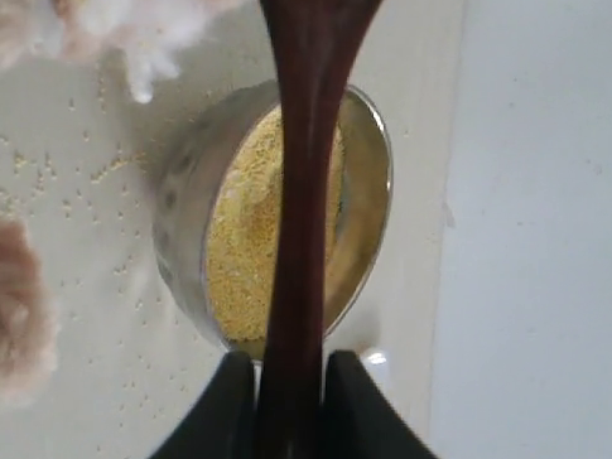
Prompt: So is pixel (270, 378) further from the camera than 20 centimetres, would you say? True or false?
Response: False

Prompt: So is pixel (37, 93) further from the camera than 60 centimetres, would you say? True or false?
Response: False

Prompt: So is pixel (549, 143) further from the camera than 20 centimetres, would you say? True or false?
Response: True

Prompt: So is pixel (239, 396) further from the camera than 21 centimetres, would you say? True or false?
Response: False

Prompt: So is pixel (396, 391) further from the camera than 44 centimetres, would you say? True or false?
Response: True

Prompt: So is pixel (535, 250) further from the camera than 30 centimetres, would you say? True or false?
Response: True

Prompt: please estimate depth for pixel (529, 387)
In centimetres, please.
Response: 55.9 centimetres

